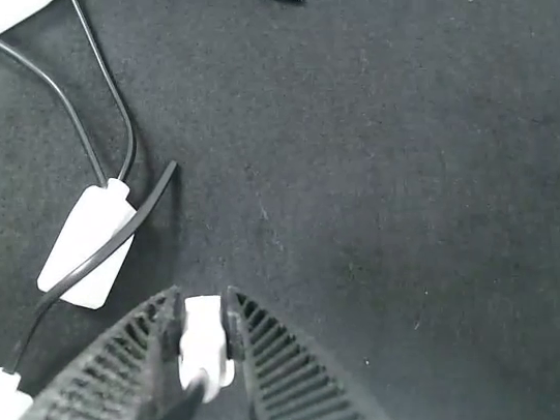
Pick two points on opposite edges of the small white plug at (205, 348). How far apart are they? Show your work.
True size ≈ 1.2 cm
Opposite edges: (179, 351), (227, 347)
Size in the image = √((227 − 179)² + (351 − 347)²) = 48 px
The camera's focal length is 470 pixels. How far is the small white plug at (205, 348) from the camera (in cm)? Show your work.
Depth = focal length × true size / size in the image = 470 × 1.2 / 48 = 11.8 cm
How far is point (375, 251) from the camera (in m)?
0.216
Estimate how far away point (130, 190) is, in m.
0.227
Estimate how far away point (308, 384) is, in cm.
9.1
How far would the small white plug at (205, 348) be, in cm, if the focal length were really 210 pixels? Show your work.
Depth = focal length × true size / size in the image = 210 × 1.2 / 48 = 5.2 cm
